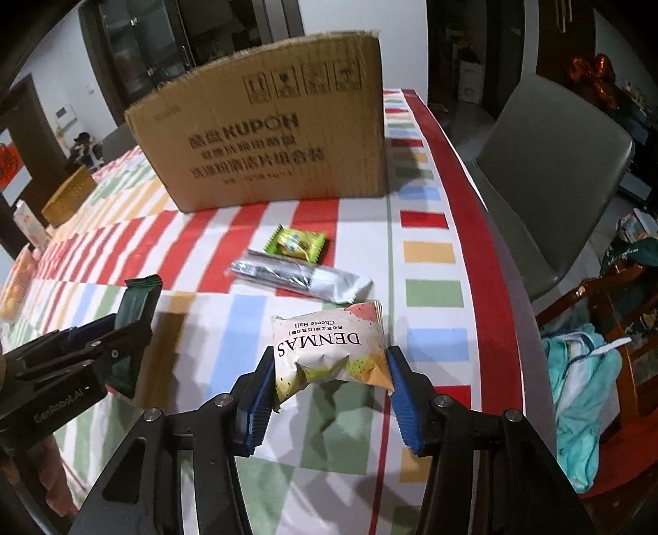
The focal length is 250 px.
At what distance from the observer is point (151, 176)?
1.195 feet

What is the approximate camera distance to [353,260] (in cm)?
18.8

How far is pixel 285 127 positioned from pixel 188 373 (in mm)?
196

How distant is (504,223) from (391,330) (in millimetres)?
553

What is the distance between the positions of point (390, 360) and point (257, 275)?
11.6 centimetres

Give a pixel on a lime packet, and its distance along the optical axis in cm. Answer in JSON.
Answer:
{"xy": [298, 245], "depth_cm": 18.7}

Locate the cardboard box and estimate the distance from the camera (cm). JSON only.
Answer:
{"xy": [267, 132], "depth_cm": 16.9}

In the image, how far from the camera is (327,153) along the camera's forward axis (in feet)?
0.605

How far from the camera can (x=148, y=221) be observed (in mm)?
272

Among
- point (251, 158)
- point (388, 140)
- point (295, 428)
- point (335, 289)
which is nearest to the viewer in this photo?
point (295, 428)

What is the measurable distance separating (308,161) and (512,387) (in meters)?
0.225

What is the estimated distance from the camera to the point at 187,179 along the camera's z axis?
0.694ft

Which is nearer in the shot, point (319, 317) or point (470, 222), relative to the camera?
point (319, 317)

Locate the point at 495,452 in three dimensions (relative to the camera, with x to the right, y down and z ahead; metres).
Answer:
(0.052, 0.054, 0.055)

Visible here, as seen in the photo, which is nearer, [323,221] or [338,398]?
[338,398]

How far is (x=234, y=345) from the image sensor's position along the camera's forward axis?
0.162 meters

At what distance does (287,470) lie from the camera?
115 mm

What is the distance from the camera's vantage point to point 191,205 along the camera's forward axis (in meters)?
0.246

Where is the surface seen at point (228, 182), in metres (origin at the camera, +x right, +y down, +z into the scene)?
(-0.101, -0.098, 0.217)
